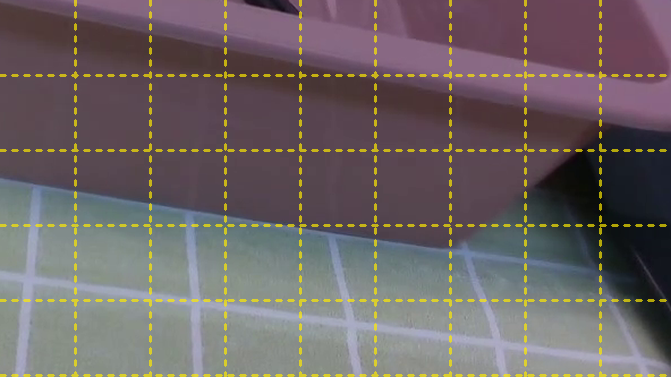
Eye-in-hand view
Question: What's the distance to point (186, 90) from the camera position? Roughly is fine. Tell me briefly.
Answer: Its depth is about 263 mm.

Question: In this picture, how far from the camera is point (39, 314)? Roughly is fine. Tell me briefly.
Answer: Roughly 265 mm.

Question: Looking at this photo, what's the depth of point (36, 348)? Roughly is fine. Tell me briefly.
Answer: I'd say 257 mm.

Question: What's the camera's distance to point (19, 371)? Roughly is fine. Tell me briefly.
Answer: Maybe 250 mm.

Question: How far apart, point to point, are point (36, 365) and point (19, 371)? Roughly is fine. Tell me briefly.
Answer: About 5 mm, straight-line.

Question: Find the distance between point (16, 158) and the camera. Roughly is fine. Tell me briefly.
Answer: About 286 mm.

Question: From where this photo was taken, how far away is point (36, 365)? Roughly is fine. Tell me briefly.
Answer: It's about 253 mm away.

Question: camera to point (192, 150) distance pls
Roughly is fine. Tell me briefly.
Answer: It's about 287 mm away.

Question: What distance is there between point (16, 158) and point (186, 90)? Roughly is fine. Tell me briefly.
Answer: Close to 60 mm.

